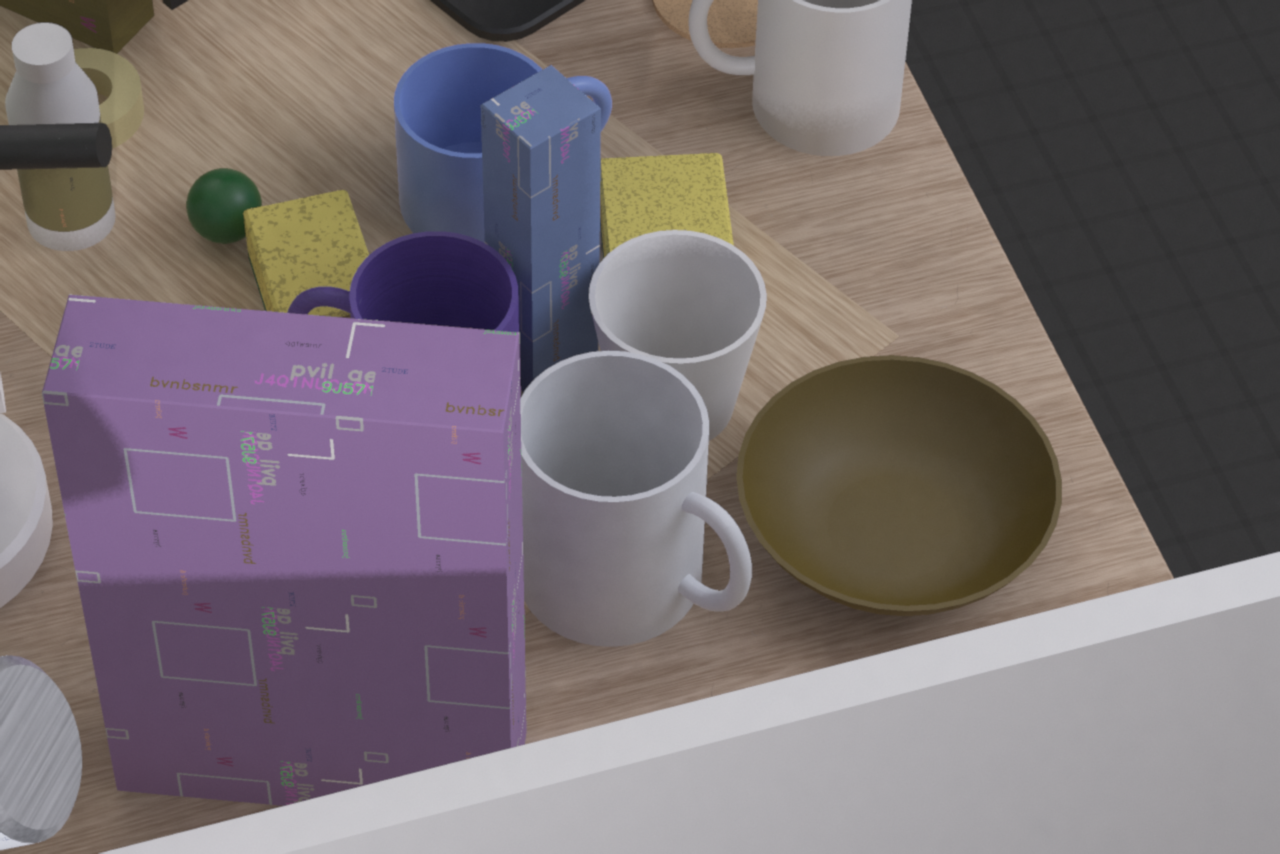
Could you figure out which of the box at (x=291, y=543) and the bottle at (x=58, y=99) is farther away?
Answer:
The bottle.
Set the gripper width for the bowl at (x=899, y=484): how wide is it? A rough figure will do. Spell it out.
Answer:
Sixteen centimetres.
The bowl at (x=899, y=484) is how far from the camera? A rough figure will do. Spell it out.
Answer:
One hundred sixty-eight centimetres.
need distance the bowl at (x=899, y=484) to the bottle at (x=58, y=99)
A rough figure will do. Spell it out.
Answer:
Forty-seven centimetres.
